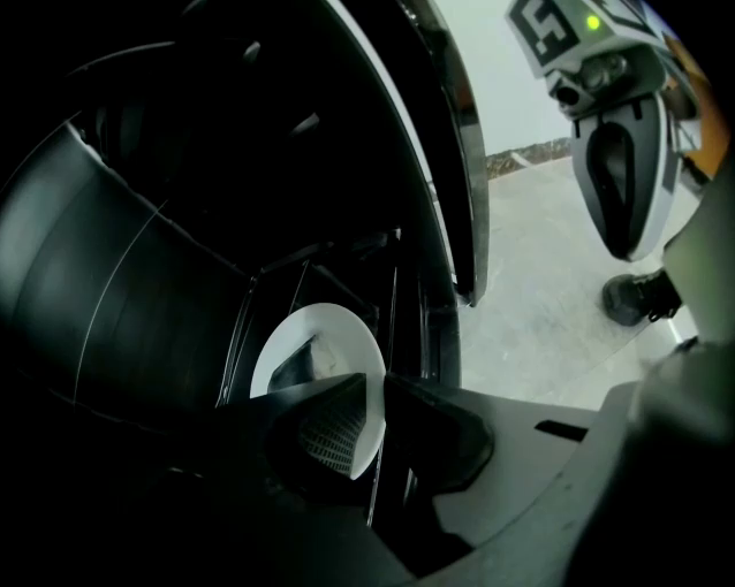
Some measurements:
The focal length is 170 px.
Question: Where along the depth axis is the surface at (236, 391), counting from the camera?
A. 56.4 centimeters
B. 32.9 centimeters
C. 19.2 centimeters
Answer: C

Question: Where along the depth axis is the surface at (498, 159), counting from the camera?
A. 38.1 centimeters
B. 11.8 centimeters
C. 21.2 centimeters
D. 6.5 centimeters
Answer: A

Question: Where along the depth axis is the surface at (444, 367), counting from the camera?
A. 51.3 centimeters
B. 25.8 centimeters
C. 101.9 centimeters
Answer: B

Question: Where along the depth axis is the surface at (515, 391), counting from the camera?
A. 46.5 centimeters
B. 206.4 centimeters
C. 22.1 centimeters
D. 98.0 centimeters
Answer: C

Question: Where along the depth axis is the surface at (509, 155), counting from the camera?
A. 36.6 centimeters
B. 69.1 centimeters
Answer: A

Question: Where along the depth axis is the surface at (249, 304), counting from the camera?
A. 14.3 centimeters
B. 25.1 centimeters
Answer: B

